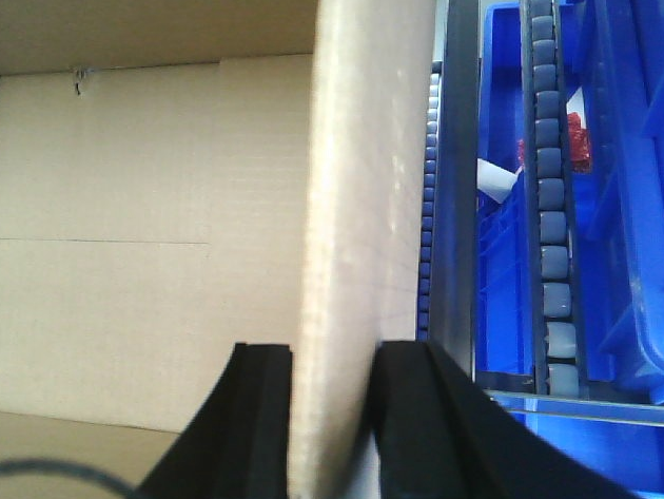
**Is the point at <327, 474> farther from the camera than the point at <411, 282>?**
no

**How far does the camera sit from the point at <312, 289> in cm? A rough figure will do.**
Looks like 8 cm.

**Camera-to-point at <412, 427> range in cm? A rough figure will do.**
About 9 cm from the camera.

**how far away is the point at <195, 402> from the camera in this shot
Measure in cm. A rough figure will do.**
Its depth is about 34 cm.

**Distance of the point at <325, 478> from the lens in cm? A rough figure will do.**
I'd estimate 9 cm.

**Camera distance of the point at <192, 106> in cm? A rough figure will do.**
37 cm from the camera.

